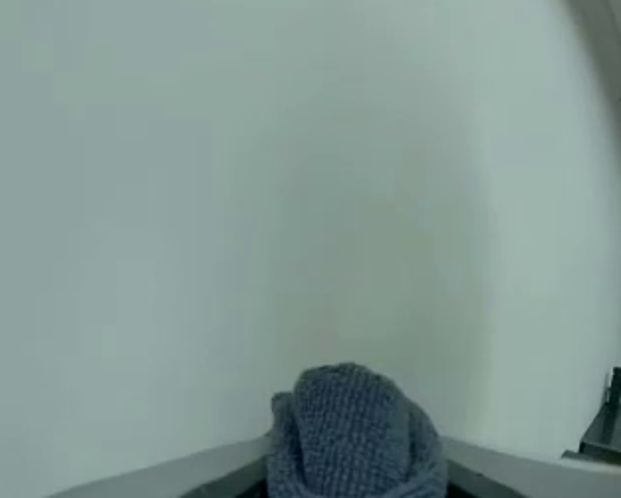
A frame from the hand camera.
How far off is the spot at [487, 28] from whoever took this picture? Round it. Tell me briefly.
Somewhere near 0.29m.
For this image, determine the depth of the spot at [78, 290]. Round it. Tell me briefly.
The spot at [78, 290] sits about 0.10m away.
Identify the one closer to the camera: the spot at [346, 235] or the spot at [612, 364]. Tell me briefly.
That's the spot at [346, 235].
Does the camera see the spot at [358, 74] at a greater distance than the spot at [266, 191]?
Yes.
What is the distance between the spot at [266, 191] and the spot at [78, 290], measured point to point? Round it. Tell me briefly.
Around 0.09m.
